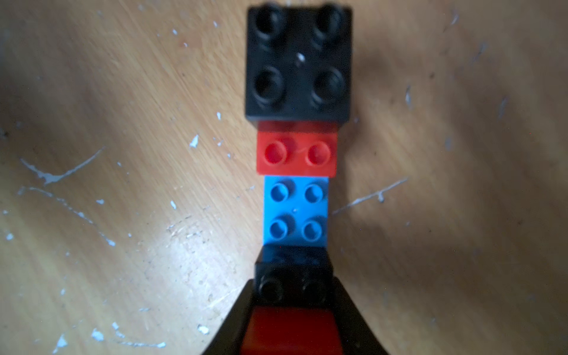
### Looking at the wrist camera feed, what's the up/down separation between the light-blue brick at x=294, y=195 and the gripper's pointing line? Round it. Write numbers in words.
four centimetres up

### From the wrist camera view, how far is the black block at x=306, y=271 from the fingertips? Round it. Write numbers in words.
three centimetres

